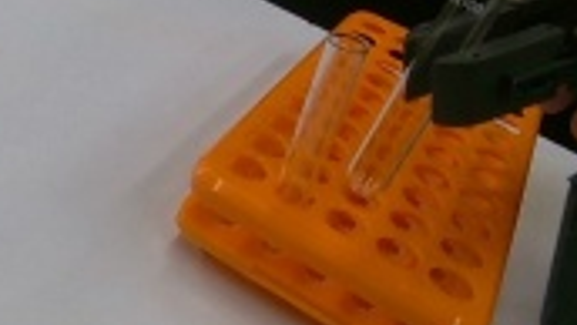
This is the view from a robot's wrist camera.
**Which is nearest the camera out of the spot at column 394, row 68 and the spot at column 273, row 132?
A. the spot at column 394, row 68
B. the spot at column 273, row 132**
B

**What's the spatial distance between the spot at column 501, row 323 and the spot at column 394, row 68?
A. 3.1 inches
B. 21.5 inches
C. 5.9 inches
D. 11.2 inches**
C

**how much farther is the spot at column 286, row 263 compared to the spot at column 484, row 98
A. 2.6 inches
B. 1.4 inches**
A

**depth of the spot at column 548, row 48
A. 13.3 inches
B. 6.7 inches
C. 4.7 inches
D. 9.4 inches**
D

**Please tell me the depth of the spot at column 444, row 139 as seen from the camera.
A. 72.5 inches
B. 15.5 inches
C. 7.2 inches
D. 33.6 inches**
B

